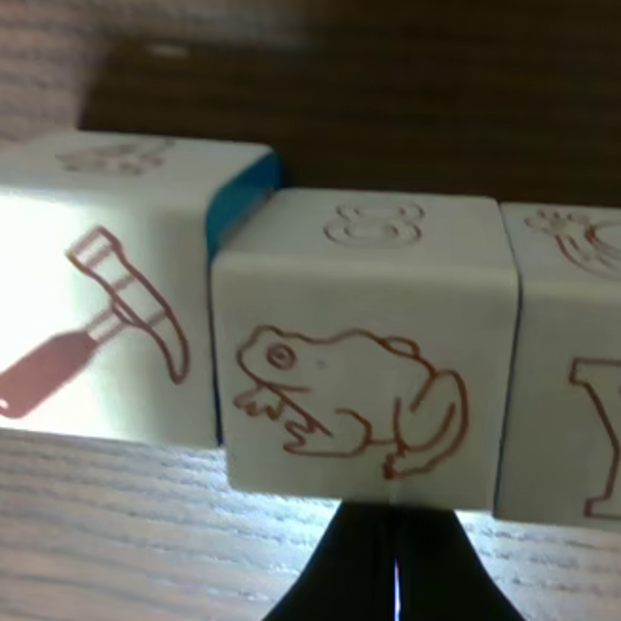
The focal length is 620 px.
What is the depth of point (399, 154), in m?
0.084
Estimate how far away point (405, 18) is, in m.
0.077
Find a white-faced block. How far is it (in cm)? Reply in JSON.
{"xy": [365, 293], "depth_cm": 6.0}
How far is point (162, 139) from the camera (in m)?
0.082
